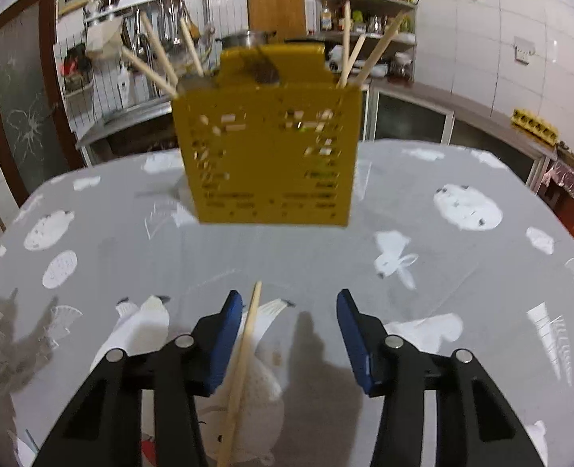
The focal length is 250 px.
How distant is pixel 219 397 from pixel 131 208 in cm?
25.0

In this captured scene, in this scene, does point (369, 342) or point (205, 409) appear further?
point (205, 409)

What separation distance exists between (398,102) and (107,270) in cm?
144.6

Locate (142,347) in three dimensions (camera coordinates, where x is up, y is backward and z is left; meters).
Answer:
(-0.083, -0.143, 0.105)

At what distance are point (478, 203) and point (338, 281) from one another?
0.776 ft

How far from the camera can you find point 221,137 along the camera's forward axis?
18.3 centimetres

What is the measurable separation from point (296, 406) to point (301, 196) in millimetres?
166

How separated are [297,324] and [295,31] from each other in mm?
1820

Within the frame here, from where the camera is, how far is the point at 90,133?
720mm

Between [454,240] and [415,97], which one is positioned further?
[415,97]

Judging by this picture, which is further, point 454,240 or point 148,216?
point 148,216

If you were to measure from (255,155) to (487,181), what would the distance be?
36.6 cm

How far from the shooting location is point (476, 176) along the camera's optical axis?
0.302 metres

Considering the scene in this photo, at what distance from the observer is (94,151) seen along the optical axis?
2.350ft

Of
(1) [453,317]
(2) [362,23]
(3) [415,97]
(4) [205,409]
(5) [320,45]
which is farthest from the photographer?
(2) [362,23]

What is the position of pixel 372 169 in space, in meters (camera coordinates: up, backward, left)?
(0.084, -0.304, -0.112)

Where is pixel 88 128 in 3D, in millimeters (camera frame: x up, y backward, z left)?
(610, -998, 1174)

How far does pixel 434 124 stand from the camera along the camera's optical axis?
99.9cm

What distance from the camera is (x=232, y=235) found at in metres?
0.228

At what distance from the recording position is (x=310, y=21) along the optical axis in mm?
1277

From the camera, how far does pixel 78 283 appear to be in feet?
0.591

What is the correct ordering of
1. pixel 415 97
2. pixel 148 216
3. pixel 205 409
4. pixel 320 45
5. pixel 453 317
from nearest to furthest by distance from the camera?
pixel 205 409 → pixel 453 317 → pixel 320 45 → pixel 148 216 → pixel 415 97

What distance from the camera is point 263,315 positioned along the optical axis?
0.542 ft
